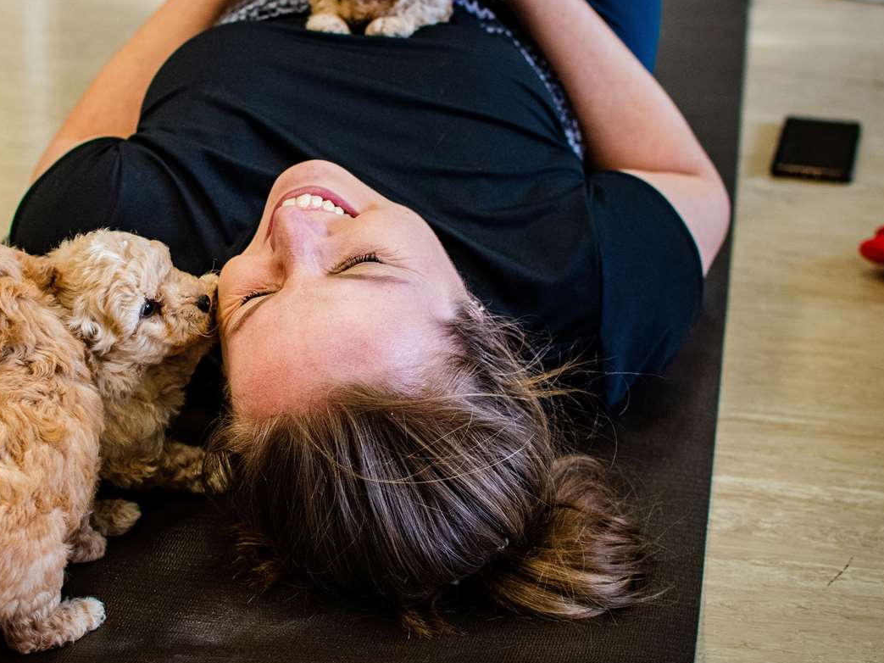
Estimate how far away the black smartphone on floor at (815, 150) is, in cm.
260.0
